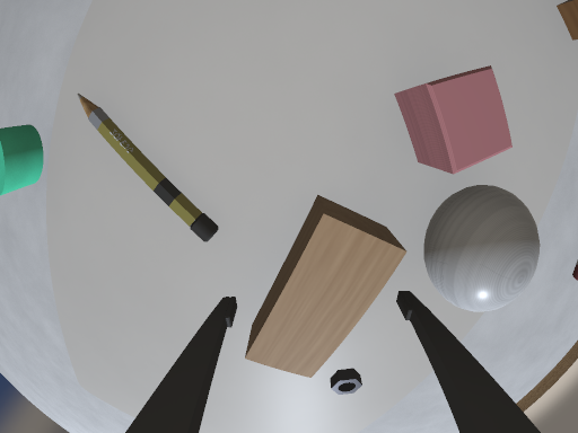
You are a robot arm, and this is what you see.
The range from the camera to the pencil at (x=149, y=173) is four inches.
The ball at (x=481, y=248) lies at roughly three inches from the camera.
The depth of the block at (x=322, y=289) is four inches.
The distance between the lens and the spot at (x=394, y=76) is four inches.
Comparing the cube at (x=456, y=120) and the nut at (x=343, y=378), the more distant object is the nut.
The Euclidean distance from the nut at (x=343, y=378) to the block at (x=322, y=289) measures four inches.
The spot at (x=137, y=29) is at a depth of four inches.
From the viewpoint, the spot at (x=90, y=397) is farther than the cylinder at (x=19, y=157) by approximately five inches.
